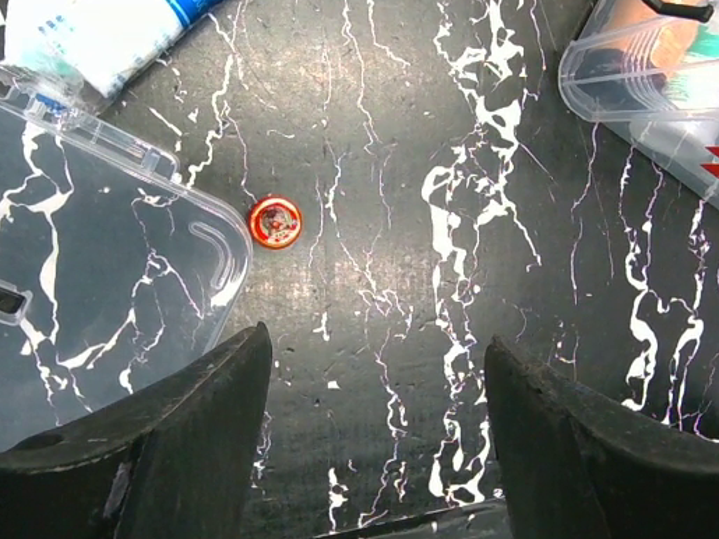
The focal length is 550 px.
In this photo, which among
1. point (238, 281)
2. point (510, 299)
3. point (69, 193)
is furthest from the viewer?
point (510, 299)

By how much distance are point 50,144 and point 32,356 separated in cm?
9.8

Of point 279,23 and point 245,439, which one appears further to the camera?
point 279,23

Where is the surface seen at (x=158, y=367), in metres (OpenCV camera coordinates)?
(-0.100, 0.049, 0.276)

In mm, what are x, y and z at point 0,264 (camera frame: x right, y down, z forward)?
(-159, -2, 247)

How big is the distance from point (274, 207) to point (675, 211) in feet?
0.838

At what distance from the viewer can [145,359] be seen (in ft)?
0.897

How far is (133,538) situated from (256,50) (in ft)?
0.756

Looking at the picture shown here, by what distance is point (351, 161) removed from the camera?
279mm

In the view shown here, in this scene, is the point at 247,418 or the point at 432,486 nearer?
the point at 247,418

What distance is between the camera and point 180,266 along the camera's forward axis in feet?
0.879

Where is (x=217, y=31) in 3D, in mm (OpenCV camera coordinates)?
(-64, -108, 250)

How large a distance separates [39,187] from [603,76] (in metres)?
0.270

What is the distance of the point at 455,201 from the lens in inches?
11.80

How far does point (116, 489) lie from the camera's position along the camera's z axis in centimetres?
6.7

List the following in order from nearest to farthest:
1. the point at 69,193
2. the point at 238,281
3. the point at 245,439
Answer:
the point at 245,439 → the point at 69,193 → the point at 238,281

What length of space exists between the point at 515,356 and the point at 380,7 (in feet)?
0.686

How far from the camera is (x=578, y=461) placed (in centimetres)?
7.7

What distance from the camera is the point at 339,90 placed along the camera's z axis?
27.0cm

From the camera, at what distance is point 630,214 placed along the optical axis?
33.3cm

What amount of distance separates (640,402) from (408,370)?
179mm

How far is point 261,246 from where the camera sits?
0.276m

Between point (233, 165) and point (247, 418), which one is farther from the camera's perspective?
point (233, 165)
